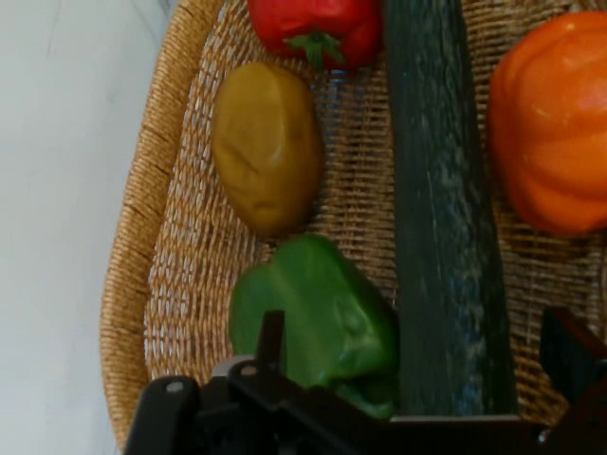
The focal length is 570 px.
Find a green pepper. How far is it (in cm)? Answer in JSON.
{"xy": [340, 324], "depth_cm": 22.8}
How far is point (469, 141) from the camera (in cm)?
22.7
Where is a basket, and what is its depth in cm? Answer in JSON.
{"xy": [182, 250], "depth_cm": 31.7}
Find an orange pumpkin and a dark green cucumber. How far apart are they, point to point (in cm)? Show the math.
Orange pumpkin: at (546, 113), depth ≈ 19.8 cm
Dark green cucumber: at (456, 355), depth ≈ 19.5 cm
Difference in the image plane ≈ 8.8 cm
Depth difference = 19.8 − 19.5 = 0.3 cm
Total distance = √(difference in the image plane² + depth difference²) = √(8.8² + 0.3²) = 8.8 cm
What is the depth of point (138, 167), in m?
0.300
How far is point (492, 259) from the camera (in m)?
0.210
